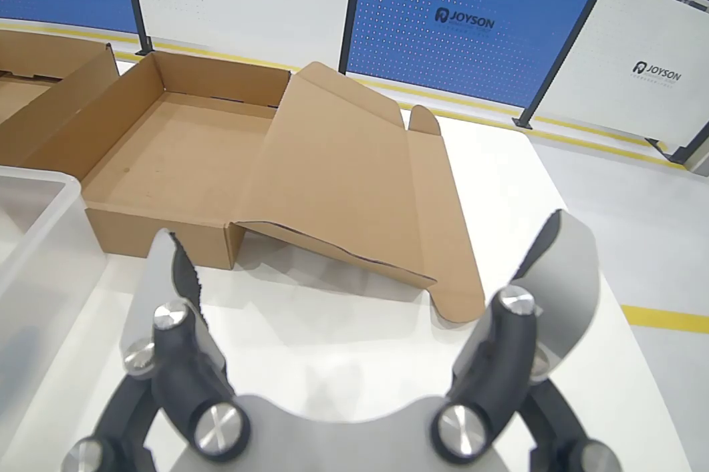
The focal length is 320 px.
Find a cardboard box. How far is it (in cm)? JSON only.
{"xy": [188, 146], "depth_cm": 42.8}
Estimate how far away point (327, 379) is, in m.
0.262
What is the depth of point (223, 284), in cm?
30.5
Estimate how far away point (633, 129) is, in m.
2.400
